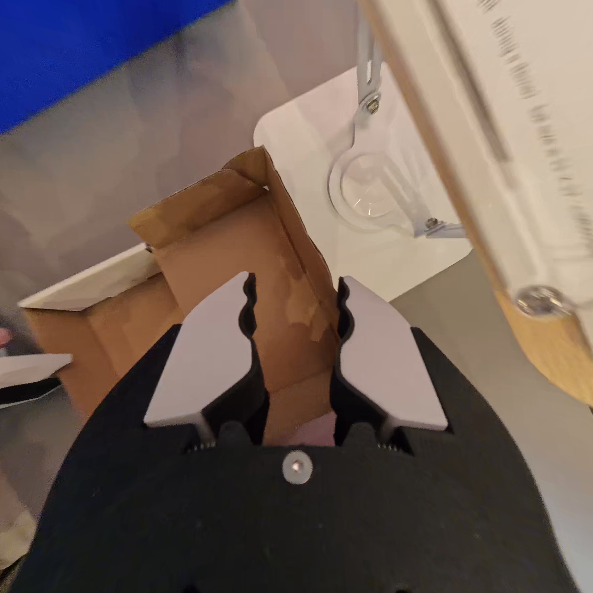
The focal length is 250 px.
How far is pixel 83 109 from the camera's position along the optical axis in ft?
0.781

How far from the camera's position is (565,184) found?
0.268 ft

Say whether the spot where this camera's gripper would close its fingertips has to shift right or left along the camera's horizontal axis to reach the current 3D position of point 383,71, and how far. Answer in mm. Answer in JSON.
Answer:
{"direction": "right", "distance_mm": 89}

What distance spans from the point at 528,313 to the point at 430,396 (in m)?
0.060

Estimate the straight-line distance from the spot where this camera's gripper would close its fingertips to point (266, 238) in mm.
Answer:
49

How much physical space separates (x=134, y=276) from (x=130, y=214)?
67 millimetres

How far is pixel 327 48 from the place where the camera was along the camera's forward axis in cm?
25.4

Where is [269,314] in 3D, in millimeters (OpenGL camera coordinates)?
(-19, -13, -178)

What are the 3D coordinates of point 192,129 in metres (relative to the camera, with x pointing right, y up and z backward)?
(-0.103, 0.166, -0.247)

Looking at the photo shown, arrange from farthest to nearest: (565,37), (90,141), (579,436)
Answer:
1. (579,436)
2. (90,141)
3. (565,37)

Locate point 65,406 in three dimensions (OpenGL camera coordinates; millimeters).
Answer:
(-228, -108, -245)

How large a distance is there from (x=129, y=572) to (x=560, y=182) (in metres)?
0.144

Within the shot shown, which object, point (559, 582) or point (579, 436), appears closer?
point (559, 582)

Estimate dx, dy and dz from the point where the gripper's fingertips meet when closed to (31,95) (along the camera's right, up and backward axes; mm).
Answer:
(-234, 167, -77)

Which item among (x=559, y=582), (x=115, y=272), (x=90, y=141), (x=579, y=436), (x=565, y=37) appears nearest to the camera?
(x=559, y=582)

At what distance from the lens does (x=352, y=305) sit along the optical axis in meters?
0.102

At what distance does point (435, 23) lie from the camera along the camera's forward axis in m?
0.080

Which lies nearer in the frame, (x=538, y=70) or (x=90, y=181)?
(x=538, y=70)

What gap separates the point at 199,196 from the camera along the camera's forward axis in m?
0.152

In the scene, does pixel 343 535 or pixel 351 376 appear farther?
pixel 351 376

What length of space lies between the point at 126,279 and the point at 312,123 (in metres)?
0.234

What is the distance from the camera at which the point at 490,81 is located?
0.081 m

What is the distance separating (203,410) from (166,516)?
22 mm

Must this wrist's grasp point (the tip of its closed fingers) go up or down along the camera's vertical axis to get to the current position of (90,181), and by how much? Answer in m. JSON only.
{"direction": "up", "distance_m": 0.101}

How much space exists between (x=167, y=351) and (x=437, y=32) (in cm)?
13.5

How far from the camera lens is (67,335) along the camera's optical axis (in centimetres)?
21.4

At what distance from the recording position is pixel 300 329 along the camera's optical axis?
0.176 metres
